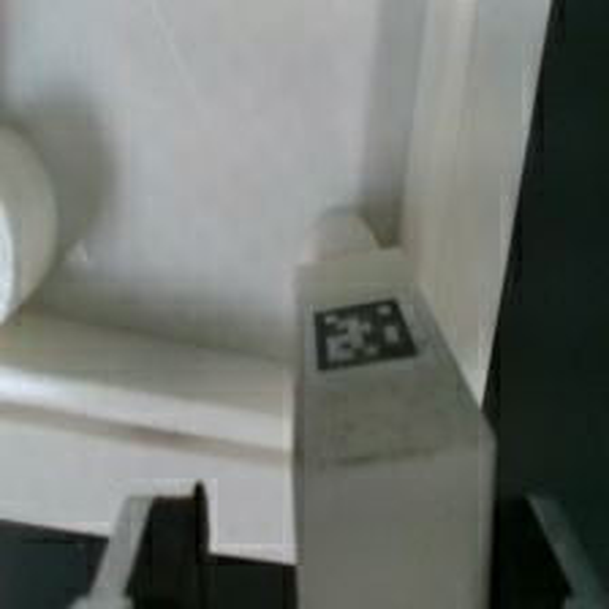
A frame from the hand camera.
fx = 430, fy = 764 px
The actual distance between the spot at pixel column 512, row 96 and the spot at pixel column 436, row 428 is close to 0.077 metres.
Along the optical axis, the spot at pixel column 183, row 91 is offset behind the spot at pixel column 436, row 428 by 0.072 metres.
The camera sees the spot at pixel column 512, row 96 at a depth of 0.122 metres.
In camera coordinates, the spot at pixel column 50, row 311 has a depth of 0.154 metres.
The spot at pixel column 99, row 392 is at a depth of 0.133 metres.
The depth of the spot at pixel column 251, row 466 is 0.140 metres.
The vector from the spot at pixel column 50, row 311 to the spot at pixel column 183, row 91 has a length of 0.066 metres.
The direct distance between the spot at pixel column 335, row 107 and the spot at pixel column 99, row 392 works out to 0.092 metres.
